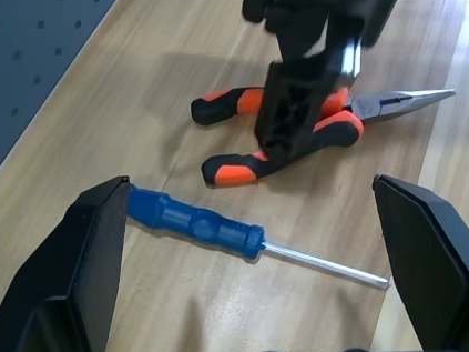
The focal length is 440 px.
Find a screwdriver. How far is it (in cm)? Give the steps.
Location: (153, 209)
Opposite edges: (253, 258), (262, 229)
Size in the image = √((262 − 253)² + (258 − 229)²) = 30 px
Actual size ≈ 1.7 cm
Distance from the camera = focal length × actual size ÷ size in the image = 440 × 1.7 ÷ 30 = 24.9 cm
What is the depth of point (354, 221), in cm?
24.4
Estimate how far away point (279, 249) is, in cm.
23.9
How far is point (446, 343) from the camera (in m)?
0.090
